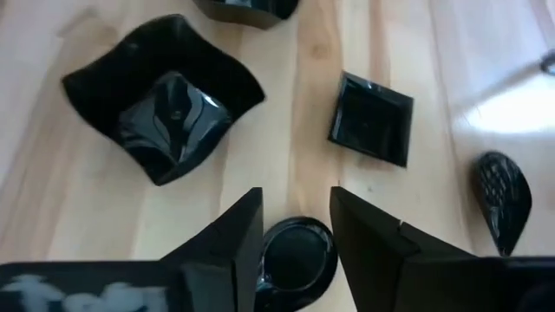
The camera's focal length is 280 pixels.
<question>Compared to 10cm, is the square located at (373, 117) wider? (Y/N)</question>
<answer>N</answer>
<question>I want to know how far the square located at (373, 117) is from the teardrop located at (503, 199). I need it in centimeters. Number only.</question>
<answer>11.7</answer>
